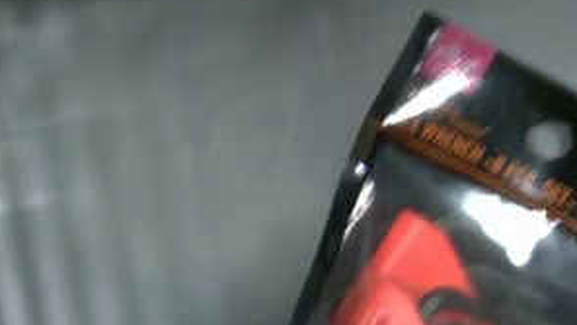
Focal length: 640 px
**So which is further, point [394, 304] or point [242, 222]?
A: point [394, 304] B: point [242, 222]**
B: point [242, 222]

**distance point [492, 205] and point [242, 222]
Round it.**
2 inches

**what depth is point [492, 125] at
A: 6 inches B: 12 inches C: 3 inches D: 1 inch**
A: 6 inches

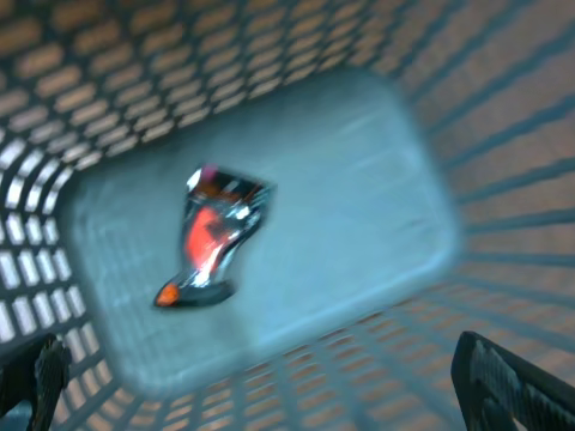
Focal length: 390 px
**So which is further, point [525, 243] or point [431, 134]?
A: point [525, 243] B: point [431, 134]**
B: point [431, 134]

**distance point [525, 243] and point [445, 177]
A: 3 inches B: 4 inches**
B: 4 inches

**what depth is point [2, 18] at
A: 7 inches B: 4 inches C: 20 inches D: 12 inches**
A: 7 inches

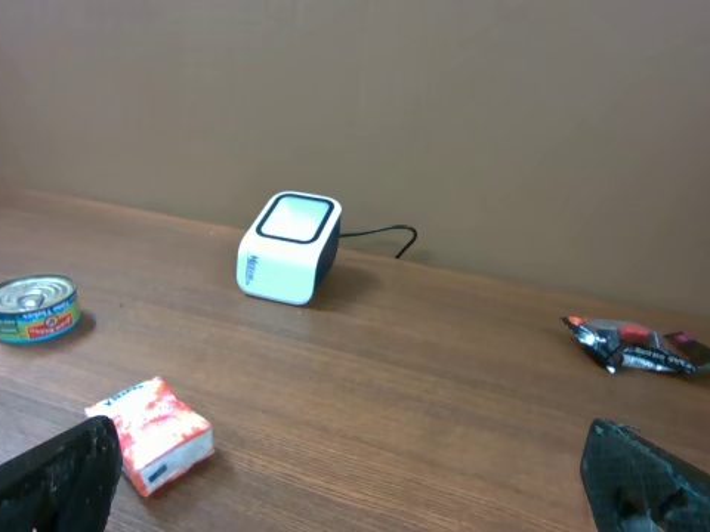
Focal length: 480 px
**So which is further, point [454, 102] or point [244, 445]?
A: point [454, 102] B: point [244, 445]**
A: point [454, 102]

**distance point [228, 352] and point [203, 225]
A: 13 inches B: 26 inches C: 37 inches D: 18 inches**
A: 13 inches

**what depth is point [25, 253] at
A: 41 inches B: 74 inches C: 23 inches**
C: 23 inches

